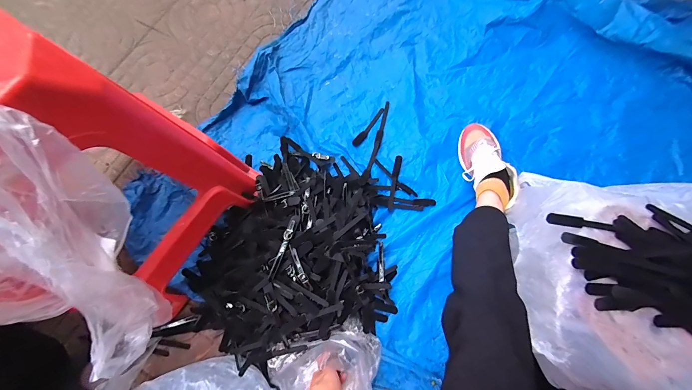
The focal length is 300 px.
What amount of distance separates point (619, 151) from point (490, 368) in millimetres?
745

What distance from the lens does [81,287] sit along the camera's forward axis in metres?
0.361

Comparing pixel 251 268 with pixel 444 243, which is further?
pixel 444 243

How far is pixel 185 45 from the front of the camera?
91.7 cm

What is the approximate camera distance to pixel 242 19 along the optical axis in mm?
936

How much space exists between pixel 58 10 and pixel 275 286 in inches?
46.44

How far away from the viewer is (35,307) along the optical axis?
15.86 inches

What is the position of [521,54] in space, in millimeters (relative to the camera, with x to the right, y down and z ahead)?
(513, -411, 867)

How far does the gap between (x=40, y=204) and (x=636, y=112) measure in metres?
1.240

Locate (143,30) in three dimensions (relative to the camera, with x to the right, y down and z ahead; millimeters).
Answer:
(-641, -520, 939)

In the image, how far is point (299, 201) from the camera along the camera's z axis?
2.111 feet

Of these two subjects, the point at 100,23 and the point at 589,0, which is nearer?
the point at 589,0

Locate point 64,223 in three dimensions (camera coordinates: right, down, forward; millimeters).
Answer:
(-324, 32, 341)

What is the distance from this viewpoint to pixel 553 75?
2.847 feet

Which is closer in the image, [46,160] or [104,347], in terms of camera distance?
[46,160]

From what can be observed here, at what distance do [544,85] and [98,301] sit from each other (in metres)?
1.108

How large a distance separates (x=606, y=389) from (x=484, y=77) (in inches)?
29.41

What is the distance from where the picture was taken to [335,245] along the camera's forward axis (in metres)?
0.606

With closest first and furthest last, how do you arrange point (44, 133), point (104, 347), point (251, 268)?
point (44, 133)
point (104, 347)
point (251, 268)

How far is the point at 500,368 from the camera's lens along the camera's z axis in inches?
15.28

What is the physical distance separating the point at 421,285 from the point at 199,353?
528 millimetres

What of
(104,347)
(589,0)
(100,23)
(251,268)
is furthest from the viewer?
(100,23)

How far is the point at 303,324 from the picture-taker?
2.006 feet
